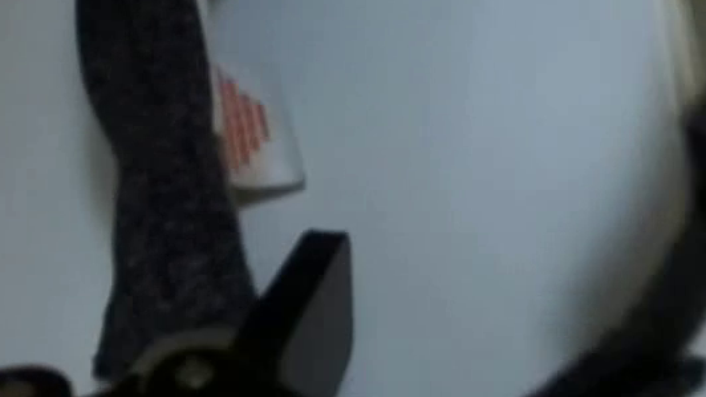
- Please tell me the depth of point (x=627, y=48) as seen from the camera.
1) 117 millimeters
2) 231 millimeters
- 2
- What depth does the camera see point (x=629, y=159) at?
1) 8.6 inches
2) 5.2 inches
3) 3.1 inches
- 1
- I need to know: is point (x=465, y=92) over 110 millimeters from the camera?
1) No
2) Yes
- 2
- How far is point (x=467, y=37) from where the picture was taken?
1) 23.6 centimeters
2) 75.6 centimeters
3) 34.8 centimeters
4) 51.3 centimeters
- 1
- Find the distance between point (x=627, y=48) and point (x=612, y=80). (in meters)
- 0.010 meters
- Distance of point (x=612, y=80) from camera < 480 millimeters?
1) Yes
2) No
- 1
